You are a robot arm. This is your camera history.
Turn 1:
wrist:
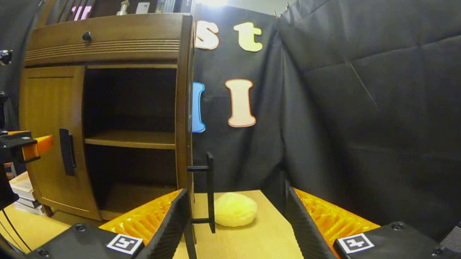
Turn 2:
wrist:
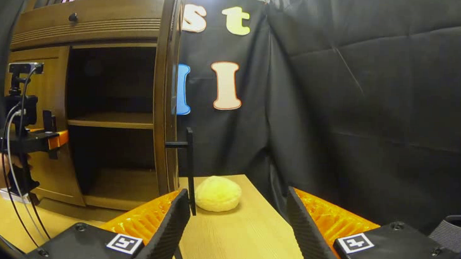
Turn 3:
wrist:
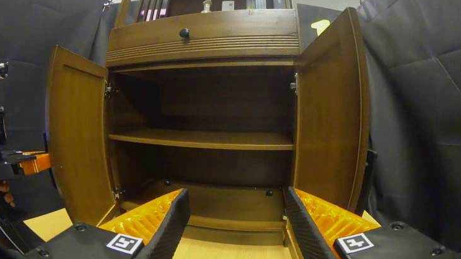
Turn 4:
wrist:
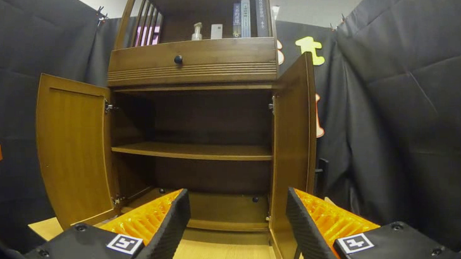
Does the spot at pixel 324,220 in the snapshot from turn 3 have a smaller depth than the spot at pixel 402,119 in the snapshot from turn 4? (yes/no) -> Yes
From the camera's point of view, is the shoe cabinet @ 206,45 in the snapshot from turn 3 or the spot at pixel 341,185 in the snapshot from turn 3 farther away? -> The shoe cabinet @ 206,45 in the snapshot from turn 3
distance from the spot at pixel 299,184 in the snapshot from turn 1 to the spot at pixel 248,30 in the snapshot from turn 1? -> Approximately 1.22 m
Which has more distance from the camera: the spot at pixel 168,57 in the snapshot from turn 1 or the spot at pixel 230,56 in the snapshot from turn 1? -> The spot at pixel 230,56 in the snapshot from turn 1
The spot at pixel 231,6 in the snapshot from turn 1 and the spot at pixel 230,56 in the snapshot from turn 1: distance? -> Approximately 0.48 m
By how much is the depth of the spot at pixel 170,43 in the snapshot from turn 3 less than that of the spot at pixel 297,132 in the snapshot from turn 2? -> 0.61 m
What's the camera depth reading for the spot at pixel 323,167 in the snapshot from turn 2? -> Approximately 0.90 m
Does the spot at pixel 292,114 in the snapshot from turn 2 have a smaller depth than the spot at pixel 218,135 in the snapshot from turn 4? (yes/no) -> No
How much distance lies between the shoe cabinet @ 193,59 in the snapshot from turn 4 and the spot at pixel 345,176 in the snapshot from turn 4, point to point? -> Approximately 1.30 m
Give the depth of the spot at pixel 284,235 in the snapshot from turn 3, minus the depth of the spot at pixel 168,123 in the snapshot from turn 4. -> -0.34 m
